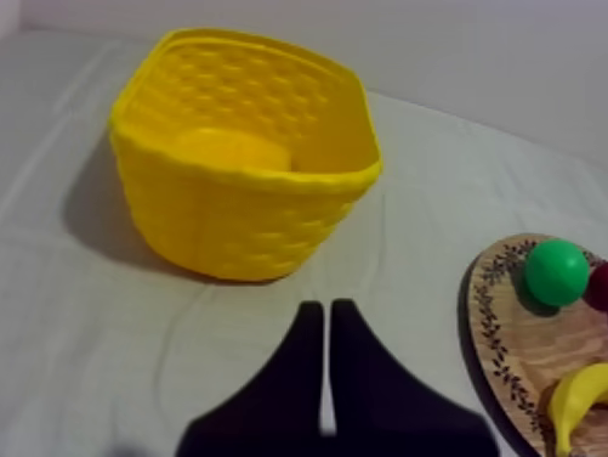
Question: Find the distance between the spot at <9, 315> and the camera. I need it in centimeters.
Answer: The depth is 28.2 centimeters.

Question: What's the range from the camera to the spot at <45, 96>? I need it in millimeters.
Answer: Roughly 501 millimeters from the viewpoint.

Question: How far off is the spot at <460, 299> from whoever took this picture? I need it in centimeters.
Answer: About 41.7 centimeters.

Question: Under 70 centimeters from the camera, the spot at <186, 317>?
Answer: Yep

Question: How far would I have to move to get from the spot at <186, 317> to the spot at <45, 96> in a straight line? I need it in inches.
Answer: Around 14.6 inches, point to point.

